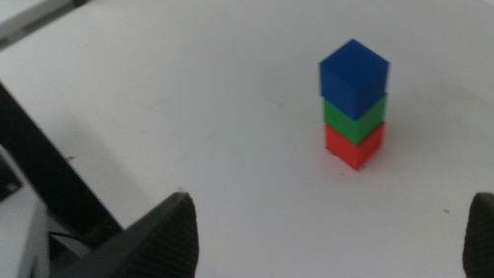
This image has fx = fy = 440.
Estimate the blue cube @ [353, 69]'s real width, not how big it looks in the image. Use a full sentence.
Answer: Side to side, the width of the blue cube @ [353, 69] is about 6.6 cm.
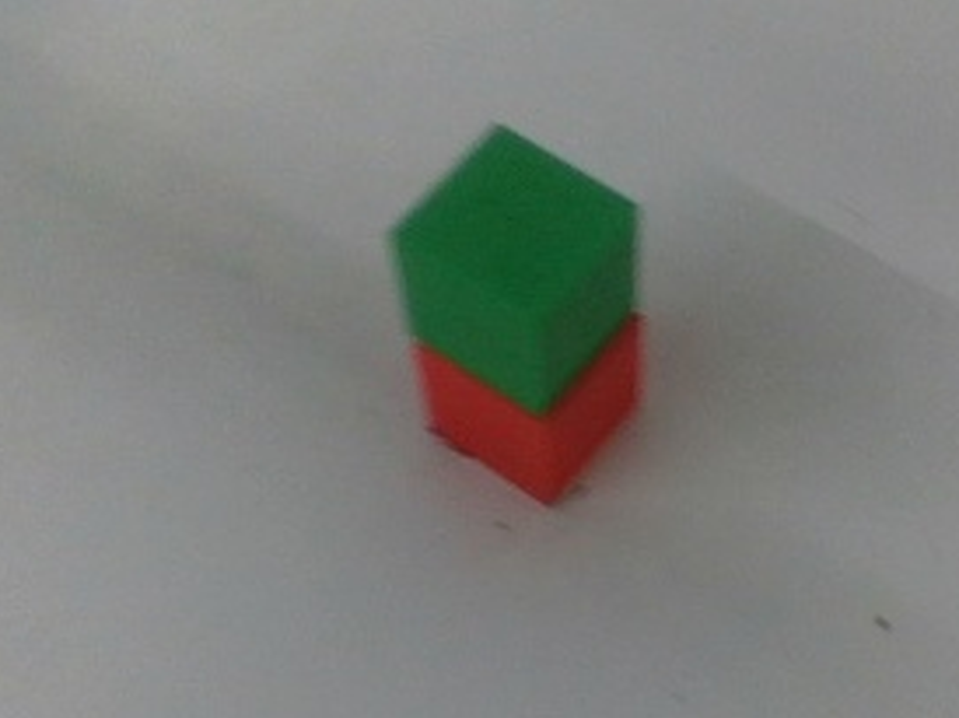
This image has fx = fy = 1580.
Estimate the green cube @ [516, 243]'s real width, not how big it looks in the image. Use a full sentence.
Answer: Side to side, the width of the green cube @ [516, 243] is about 6.8 cm.
